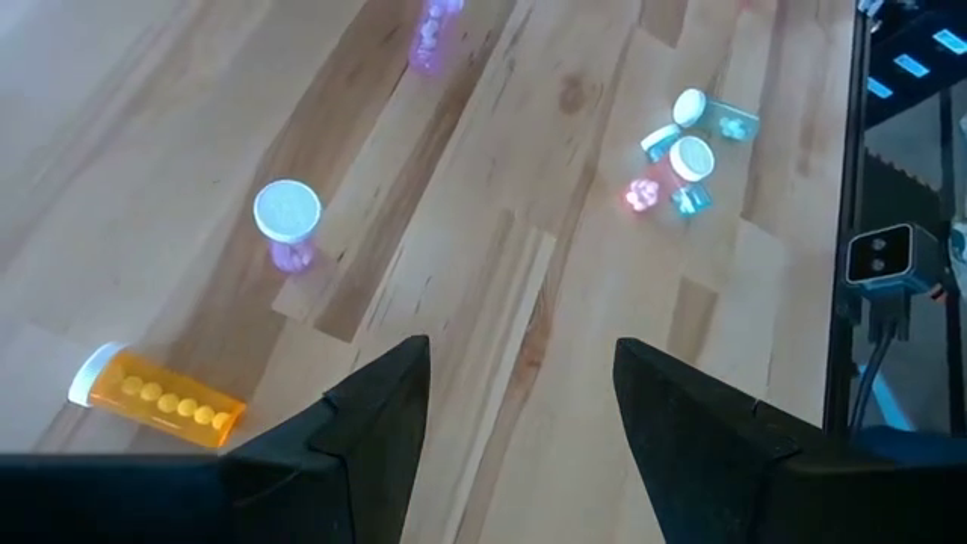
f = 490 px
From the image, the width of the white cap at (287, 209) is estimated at 2.6 centimetres.
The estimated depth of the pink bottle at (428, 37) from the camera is 31.9 centimetres.
